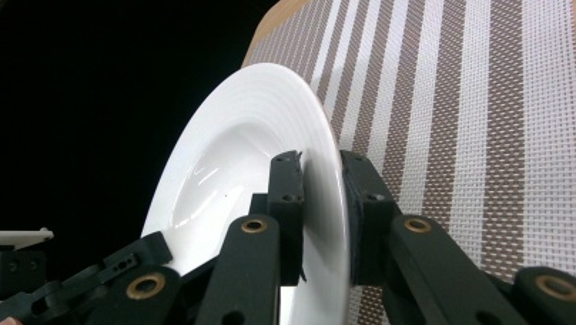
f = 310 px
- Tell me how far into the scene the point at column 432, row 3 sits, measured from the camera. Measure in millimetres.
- 163 mm
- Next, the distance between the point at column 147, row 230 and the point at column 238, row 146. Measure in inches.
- 4.1 in
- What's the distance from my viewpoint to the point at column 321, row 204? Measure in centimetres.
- 9.0 cm
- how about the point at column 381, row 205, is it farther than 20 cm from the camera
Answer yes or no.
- No
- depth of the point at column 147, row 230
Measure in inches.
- 9.1 in
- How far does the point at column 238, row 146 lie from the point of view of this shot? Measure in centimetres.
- 19.1 cm
